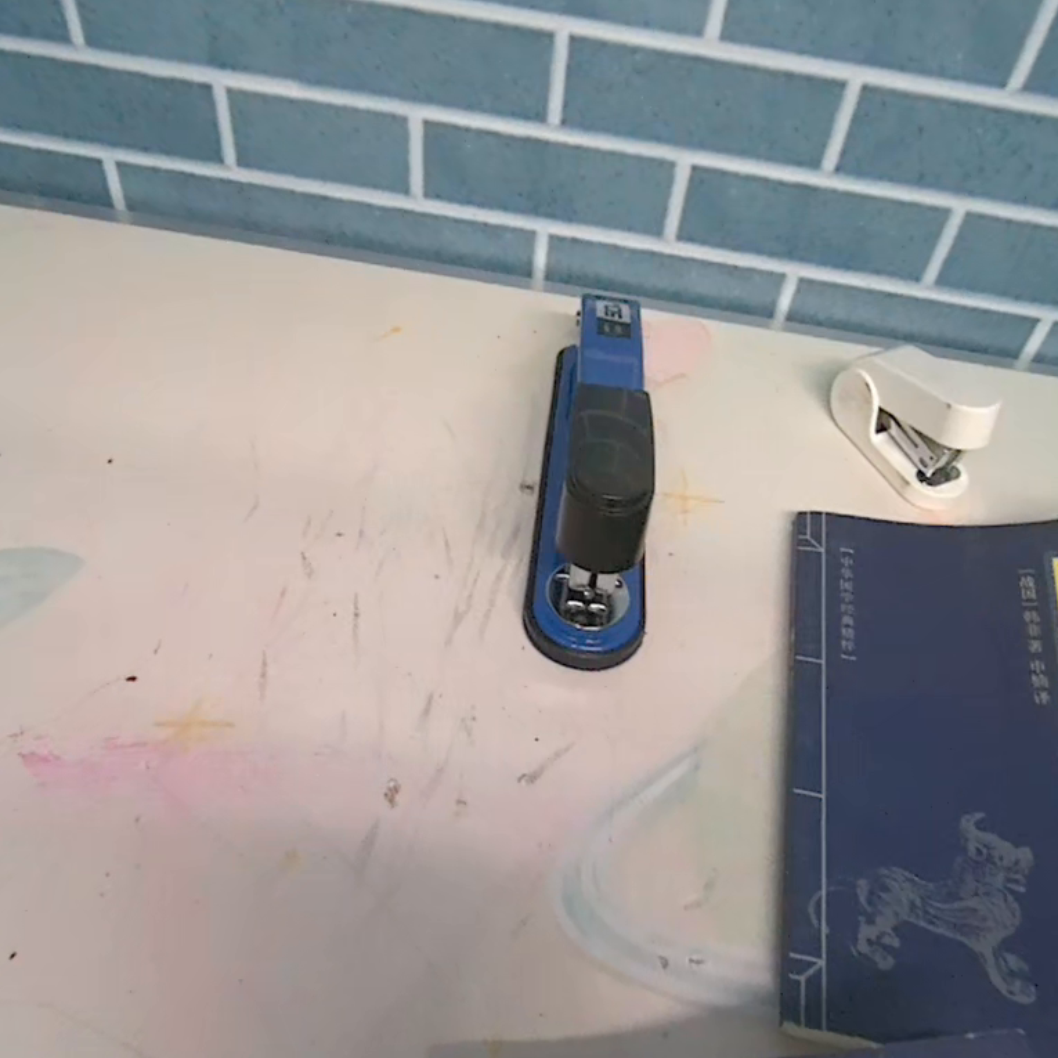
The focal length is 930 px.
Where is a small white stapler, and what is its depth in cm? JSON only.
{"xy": [910, 404], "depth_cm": 35.1}
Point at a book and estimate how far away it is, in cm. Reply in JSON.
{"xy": [1029, 854], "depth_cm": 26.2}
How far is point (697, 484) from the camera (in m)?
0.36
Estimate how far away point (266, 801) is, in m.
0.27
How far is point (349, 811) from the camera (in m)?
0.27
